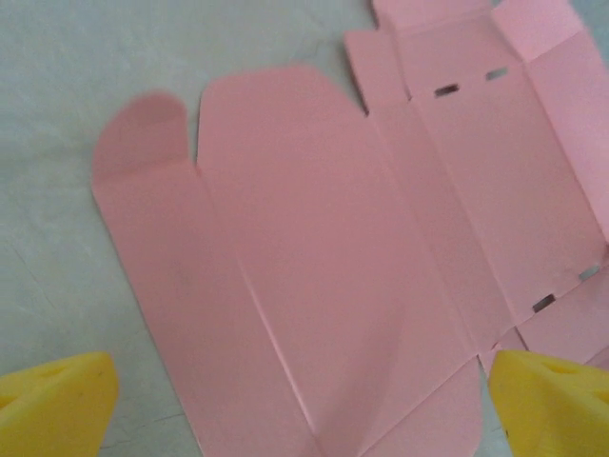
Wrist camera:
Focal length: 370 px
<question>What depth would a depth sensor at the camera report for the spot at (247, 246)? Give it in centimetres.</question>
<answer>Seen from the camera, the spot at (247, 246) lies at a depth of 15.9 cm.</answer>
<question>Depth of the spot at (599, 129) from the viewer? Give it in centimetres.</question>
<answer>The depth of the spot at (599, 129) is 27.1 cm.</answer>
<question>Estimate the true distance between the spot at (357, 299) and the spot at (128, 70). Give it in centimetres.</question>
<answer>From the spot at (357, 299) to the spot at (128, 70) it is 14.1 cm.</answer>
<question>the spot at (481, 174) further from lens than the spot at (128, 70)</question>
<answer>Yes.</answer>
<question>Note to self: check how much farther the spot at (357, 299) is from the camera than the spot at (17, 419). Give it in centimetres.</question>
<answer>The depth of the spot at (357, 299) minus the depth of the spot at (17, 419) comes out to 11.4 cm.</answer>
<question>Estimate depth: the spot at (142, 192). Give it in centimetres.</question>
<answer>Seen from the camera, the spot at (142, 192) lies at a depth of 14.5 cm.</answer>
